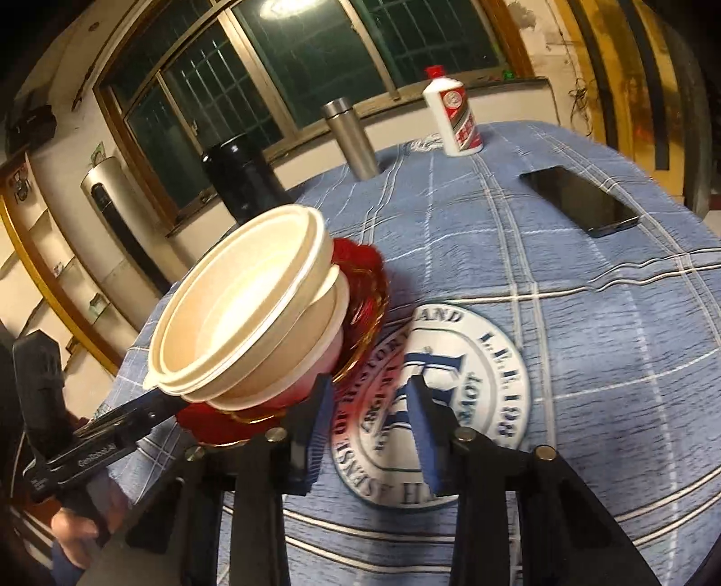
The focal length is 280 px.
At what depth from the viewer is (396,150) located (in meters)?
0.62

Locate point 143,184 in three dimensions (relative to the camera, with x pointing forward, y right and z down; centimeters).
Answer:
(150.6, -179.4, -100.9)

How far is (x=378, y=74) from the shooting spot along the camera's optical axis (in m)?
1.03

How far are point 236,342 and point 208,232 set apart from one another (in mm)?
2099

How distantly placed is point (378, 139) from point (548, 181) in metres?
1.21

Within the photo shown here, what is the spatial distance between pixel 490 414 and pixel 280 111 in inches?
68.28

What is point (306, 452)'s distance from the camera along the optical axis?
72 mm

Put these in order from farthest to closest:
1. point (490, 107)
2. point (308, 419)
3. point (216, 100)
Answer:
1. point (216, 100)
2. point (490, 107)
3. point (308, 419)

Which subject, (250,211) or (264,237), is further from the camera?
(250,211)

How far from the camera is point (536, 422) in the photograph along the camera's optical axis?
0.372ft

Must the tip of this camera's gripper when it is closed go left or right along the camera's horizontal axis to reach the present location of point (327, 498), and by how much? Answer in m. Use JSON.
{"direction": "left", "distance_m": 0.023}

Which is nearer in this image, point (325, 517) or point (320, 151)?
point (325, 517)

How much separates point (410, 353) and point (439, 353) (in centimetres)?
1.8

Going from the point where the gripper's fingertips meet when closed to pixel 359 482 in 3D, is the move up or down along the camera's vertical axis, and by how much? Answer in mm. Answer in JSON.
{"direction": "down", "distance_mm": 52}

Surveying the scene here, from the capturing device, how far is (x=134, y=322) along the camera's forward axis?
1640 mm

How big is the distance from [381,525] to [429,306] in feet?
0.46

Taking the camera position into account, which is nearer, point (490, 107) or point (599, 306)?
point (599, 306)

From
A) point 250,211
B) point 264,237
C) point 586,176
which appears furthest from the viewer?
point 250,211

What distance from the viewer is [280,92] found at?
3.838ft

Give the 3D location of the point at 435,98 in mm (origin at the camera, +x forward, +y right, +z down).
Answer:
(373, 118, -371)

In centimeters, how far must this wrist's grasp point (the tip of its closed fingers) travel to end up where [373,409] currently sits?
3.7

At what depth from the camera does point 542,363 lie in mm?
132

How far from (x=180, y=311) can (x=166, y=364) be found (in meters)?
0.06

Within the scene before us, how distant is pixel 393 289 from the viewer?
0.23 meters

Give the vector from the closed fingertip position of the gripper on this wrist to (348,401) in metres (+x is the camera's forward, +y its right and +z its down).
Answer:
(0.044, -0.014, 0.023)

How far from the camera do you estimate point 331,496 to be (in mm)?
124

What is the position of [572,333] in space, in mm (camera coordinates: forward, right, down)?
(132, 122, 14)
